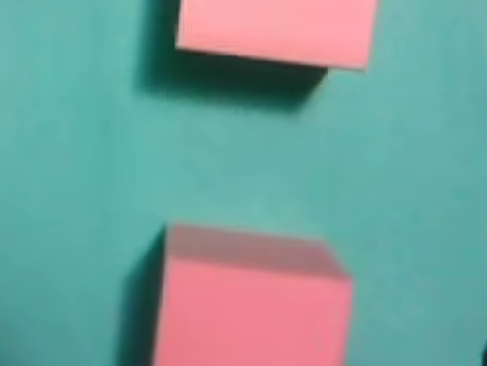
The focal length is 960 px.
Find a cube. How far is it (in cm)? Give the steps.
Location: (250, 341)
Endpoints: (156, 332), (341, 354)
Span in the image = √((341 − 156)² + (354 − 332)²) = 186 px
Physical span ≈ 3.0 cm
Distance = focal length × physical span ÷ span in the image = 960 × 3.0 ÷ 186 = 15.5 cm
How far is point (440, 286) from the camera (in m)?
0.184
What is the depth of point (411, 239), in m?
0.183
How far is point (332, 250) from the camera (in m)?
0.183
